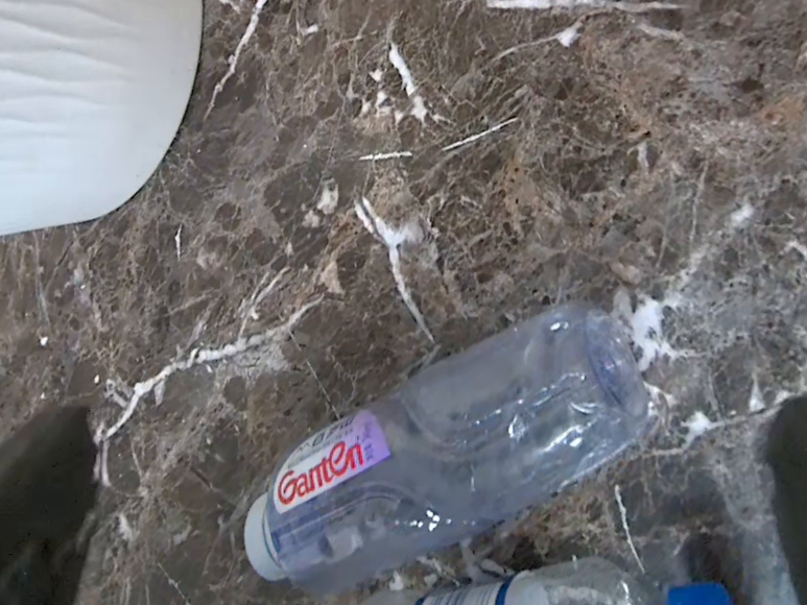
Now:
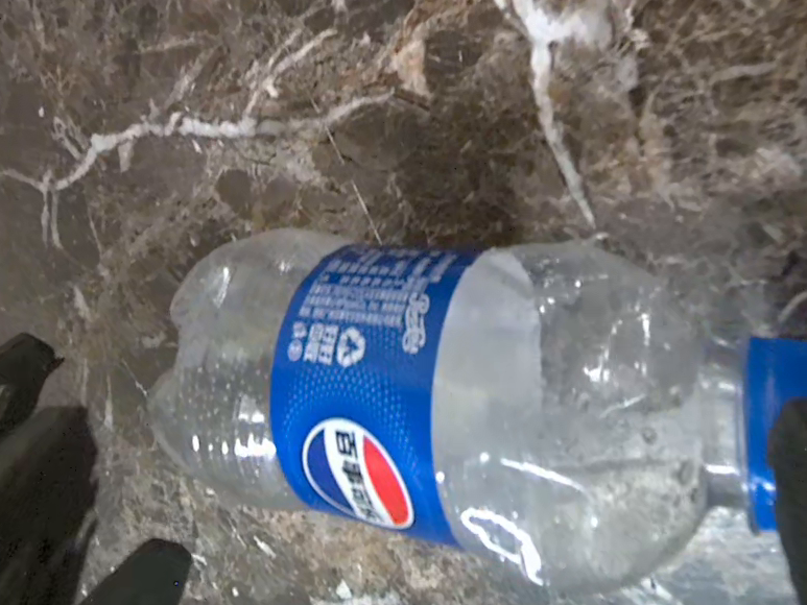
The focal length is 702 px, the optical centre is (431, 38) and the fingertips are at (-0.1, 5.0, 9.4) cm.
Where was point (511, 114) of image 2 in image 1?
[384, 290]
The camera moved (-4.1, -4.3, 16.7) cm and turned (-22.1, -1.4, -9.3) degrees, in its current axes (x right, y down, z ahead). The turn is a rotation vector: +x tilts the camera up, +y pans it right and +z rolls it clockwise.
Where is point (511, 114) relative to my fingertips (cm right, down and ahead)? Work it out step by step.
Match in image 1: (384, 290)
Lens distortion: small
With the camera's turn undone = (384, 290) rotated by (22.1, 1.4, 9.3) degrees = (387, 1)
Shift in x = 387 - 511 = -124 px
Pixels from centre = 387 - 431 = -44 px
Depth = (focal length × move right - pixels from centre × move ahead) / shift = (702 × (-4.1) - (-44) × 16.7) / (-124) = (-2878.2 - (-734.8)) / (-124) = -2143.4 / (-124) = 17.3 cm
Right of the camera ≈ 1.9 cm
Down from the camera ≈ 1.7 cm
Offset = (right, down, depth) - fingertips = (1.9, 1.7, 17.3) - (-0.1, 5.0, 9.4) = (2.0, -3.3, 7.9) cm
Would closing now pinch that exact spot? no
